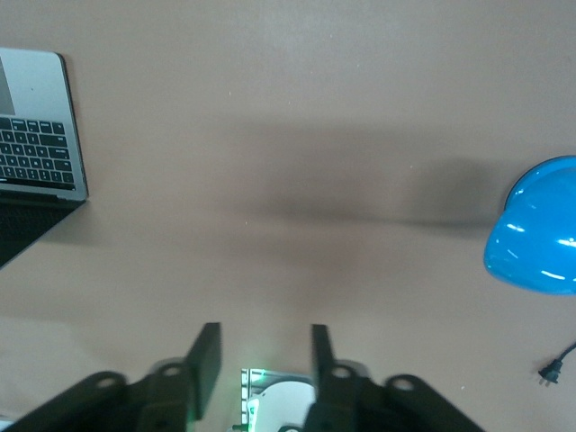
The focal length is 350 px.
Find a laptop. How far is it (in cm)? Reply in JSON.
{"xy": [42, 180], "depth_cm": 53.3}
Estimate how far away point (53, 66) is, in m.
0.460
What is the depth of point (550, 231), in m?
0.264
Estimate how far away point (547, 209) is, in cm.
26.8
